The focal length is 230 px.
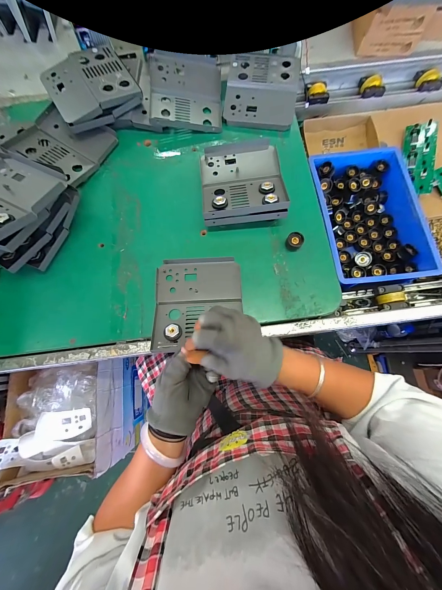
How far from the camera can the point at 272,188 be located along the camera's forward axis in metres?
0.440

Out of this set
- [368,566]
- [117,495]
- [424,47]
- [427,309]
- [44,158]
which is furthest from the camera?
[424,47]

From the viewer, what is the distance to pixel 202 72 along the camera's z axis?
53.6 centimetres

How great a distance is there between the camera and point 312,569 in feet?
0.515

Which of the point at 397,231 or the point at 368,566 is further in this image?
the point at 397,231

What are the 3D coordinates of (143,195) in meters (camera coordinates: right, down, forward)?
(-0.165, -0.213, 0.496)

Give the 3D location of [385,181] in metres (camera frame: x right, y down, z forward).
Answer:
(0.380, -0.262, 0.537)

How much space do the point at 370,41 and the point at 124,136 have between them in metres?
0.626

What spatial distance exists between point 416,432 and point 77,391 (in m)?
0.769

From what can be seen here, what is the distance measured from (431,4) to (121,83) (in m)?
0.678

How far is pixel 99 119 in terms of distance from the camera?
498 mm

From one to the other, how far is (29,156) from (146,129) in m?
0.253

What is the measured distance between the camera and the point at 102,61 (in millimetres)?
505

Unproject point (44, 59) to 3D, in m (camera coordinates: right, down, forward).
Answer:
(-0.502, -0.669, 0.657)

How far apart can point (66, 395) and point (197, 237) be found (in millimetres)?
567

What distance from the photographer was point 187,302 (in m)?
0.430

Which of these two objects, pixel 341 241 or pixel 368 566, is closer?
pixel 368 566

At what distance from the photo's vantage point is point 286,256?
1.483 feet

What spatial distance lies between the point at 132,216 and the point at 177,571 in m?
0.508

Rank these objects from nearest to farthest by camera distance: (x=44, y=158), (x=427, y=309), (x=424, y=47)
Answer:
(x=427, y=309)
(x=44, y=158)
(x=424, y=47)

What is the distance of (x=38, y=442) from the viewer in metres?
0.644

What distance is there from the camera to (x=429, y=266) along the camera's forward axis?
1.492 feet

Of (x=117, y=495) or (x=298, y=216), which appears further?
(x=298, y=216)
